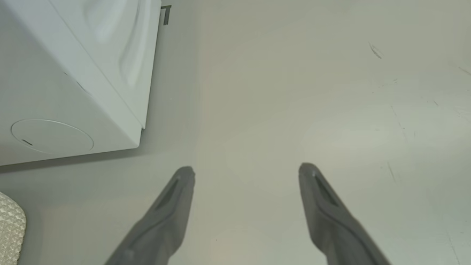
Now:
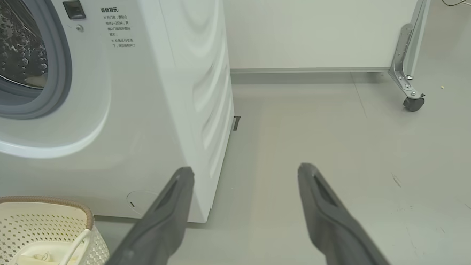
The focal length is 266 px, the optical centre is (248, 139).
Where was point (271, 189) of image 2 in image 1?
[221, 89]
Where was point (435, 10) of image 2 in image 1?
out of view
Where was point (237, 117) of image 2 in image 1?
[166, 7]
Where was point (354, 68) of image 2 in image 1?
out of view
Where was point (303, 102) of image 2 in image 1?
out of view
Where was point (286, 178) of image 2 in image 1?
[239, 72]
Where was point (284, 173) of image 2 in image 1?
[235, 67]
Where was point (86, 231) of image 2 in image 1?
out of view
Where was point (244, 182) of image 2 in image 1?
[185, 87]
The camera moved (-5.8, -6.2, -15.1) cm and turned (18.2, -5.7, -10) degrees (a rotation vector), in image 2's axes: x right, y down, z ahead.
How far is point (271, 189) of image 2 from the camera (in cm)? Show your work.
Match in image 1: (221, 89)
Lens distortion: small
With the camera's turn undone = (221, 89) rotated by (-18.2, 5.7, 10) degrees = (249, 172)
Parallax in x = 249 - 271 = -22 px
Pixels from centre = 249 - 248 = 1 px
Depth = (focal length * move right - pixels from centre * move ahead) / parallax = (266 * (-5.8) - 1 * (-15.1)) / (-22) = (-1542.8 - (-15.1)) / (-22) = -1527.7 / (-22) = 69.4 cm
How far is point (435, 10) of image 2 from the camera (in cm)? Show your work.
Match in image 1: out of view, so can't triangulate
Estimated depth: about 165.0 cm
